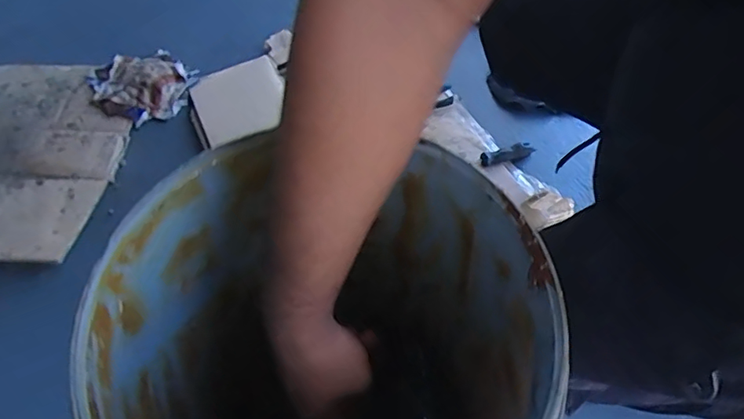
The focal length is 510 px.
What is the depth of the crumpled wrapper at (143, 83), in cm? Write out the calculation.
Edges: (87, 79), (198, 79)
True size ≈ 21.6 cm
Apparent size = 198 − 87 = 111 px
Distance from the camera = focal length × true size ÷ apparent size = 510 × 21.6 ÷ 111 = 99.2 cm
